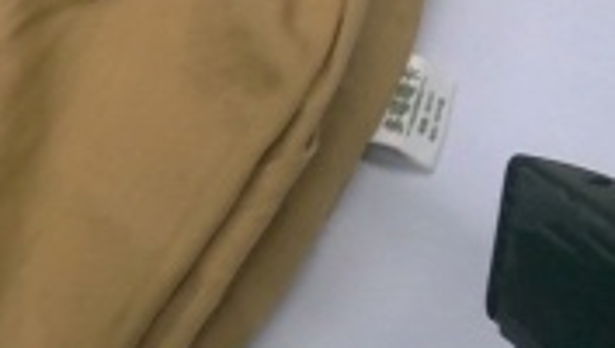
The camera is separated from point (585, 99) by 19.3 cm.
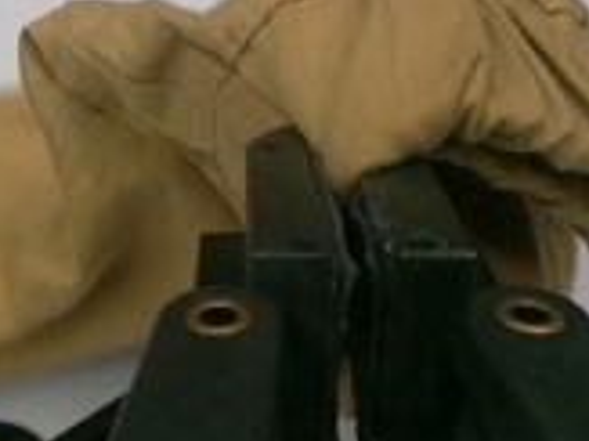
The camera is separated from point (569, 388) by 6.3 cm.
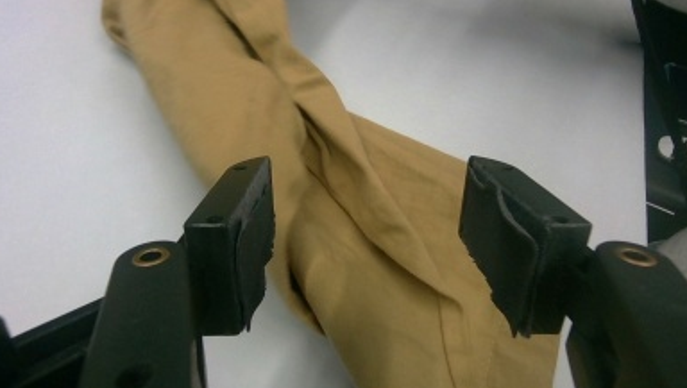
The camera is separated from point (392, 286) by 16.5 cm.
